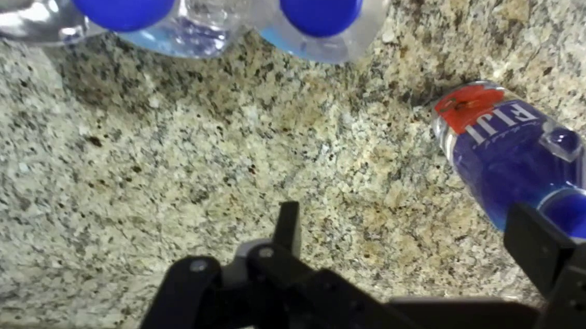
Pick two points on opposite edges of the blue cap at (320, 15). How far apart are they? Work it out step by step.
Physical span ≈ 2.5 cm
Opposite edges: (284, 15), (358, 15)
Apparent span = 358 - 284 = 74 px
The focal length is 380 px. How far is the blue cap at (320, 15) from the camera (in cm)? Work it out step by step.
Depth = focal length * physical span / apparent span = 380 * 2.5 / 74 = 12.8 cm
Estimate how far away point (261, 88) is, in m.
0.324
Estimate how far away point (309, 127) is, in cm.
34.2
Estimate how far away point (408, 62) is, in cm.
31.8
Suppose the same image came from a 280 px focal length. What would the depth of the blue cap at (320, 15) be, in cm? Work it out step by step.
Depth = focal length * physical span / apparent span = 280 * 2.5 / 74 = 9.5 cm
